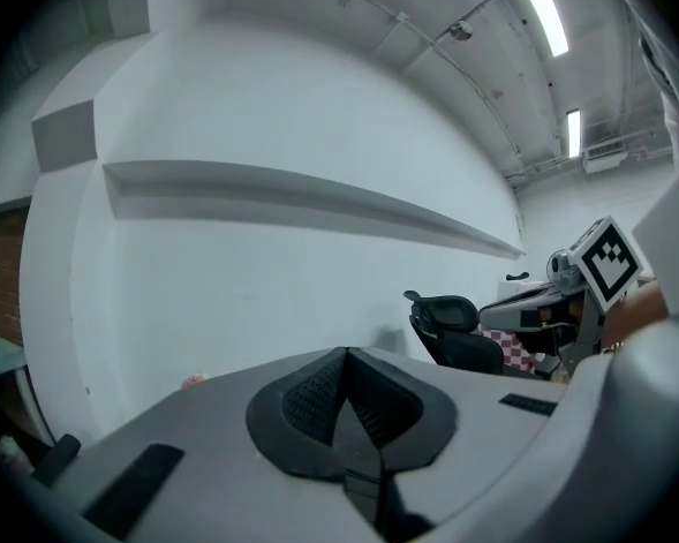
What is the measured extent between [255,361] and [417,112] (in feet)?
6.432

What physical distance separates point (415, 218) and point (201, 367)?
130.9cm

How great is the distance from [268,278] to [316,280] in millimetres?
195

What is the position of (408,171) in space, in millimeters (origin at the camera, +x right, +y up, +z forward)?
(385, 560, 842)

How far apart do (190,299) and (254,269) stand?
10.00 inches

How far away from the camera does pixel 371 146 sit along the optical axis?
0.731 metres

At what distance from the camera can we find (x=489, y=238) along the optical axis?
5.012ft

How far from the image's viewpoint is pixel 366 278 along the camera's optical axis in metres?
0.837

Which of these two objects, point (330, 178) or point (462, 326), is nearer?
point (462, 326)

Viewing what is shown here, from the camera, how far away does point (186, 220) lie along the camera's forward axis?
50.3 cm

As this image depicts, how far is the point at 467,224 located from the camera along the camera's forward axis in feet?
3.668

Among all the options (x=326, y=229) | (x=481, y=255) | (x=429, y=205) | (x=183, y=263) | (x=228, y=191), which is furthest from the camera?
(x=481, y=255)

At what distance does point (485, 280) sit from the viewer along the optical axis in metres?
1.571

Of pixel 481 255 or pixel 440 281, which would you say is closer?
pixel 440 281

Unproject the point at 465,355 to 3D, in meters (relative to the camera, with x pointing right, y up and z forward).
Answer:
(0.464, -0.321, 0.530)

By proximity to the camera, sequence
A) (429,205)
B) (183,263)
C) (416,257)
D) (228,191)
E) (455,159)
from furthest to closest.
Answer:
1. (455,159)
2. (416,257)
3. (429,205)
4. (228,191)
5. (183,263)

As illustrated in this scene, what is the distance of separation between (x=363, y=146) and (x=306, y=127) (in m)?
0.285

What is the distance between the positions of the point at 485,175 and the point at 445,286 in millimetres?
1817

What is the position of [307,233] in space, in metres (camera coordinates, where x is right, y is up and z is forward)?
(-0.137, 0.160, 0.717)

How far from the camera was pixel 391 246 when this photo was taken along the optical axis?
3.047 ft

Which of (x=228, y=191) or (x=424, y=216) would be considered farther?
(x=424, y=216)

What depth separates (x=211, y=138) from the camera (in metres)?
0.413

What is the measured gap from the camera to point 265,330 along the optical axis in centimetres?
61.7
